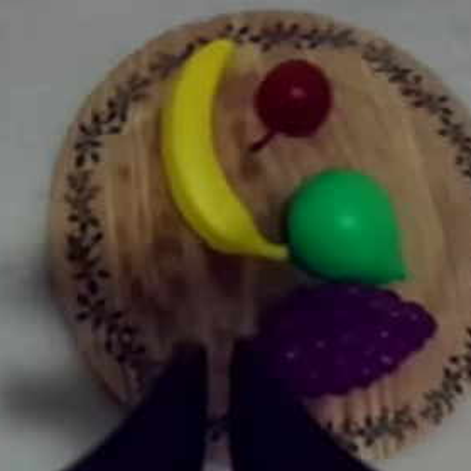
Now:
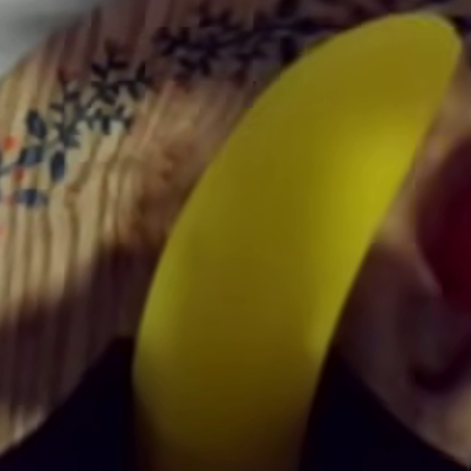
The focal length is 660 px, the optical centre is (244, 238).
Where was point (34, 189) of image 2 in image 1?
[114, 129]
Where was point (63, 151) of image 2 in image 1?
[122, 113]
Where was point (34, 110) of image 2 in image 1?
[107, 101]
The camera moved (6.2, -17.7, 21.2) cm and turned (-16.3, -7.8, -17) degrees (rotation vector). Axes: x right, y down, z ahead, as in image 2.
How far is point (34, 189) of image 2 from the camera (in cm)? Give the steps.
Match in image 1: (114, 129)
Lens distortion: too large to triangulate
Depth by eye ≈ 15.4 cm
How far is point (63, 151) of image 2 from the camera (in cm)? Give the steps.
Match in image 1: (122, 113)
Lens distortion: too large to triangulate
Depth by eye ≈ 15.4 cm
